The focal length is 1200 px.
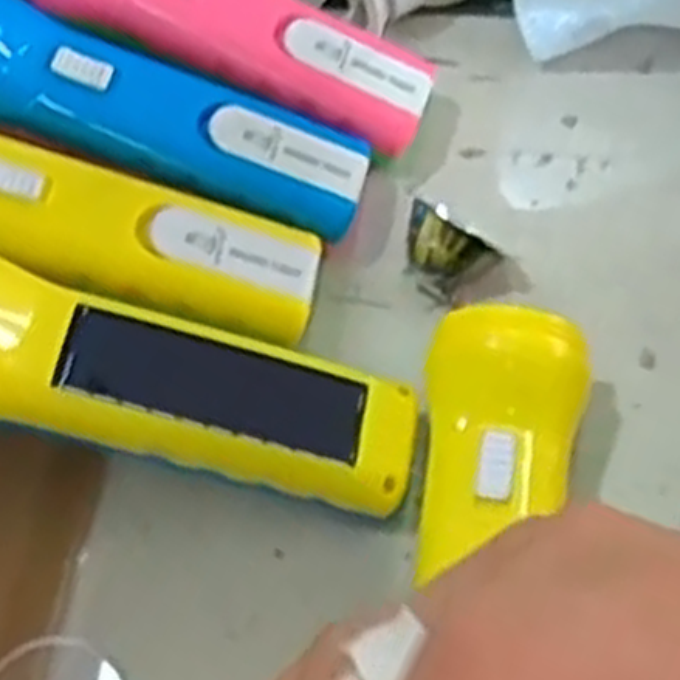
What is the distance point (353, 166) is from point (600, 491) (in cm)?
13.8

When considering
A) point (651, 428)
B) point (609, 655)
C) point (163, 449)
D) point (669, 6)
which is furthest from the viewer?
point (669, 6)

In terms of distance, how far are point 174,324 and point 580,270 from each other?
15.0 centimetres

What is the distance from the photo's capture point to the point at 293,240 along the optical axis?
411 mm

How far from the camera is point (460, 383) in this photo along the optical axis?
14.78 inches

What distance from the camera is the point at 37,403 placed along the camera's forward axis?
1.164ft

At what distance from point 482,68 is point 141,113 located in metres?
0.15

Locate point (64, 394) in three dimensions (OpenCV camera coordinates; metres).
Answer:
(-0.080, 0.015, 0.355)

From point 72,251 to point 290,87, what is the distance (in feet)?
0.35

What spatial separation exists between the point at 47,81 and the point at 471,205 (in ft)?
0.52

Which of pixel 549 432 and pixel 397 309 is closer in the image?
pixel 549 432

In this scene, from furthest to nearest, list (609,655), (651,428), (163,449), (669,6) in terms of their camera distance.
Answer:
(669,6) > (651,428) > (163,449) > (609,655)

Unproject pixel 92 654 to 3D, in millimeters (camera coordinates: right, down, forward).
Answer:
(-75, 94, 381)

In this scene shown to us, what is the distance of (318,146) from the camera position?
1.388 ft

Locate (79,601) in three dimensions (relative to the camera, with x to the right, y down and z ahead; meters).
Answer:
(-0.081, 0.080, 0.389)

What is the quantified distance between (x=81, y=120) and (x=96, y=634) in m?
0.17

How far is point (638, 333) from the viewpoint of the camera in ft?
1.37

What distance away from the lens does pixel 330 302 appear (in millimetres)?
442

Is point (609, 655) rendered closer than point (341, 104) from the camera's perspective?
Yes

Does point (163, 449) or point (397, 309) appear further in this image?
point (397, 309)

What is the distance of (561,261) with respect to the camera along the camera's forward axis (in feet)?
1.43

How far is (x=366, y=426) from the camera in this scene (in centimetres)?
37.3

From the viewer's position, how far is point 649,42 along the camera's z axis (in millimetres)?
467
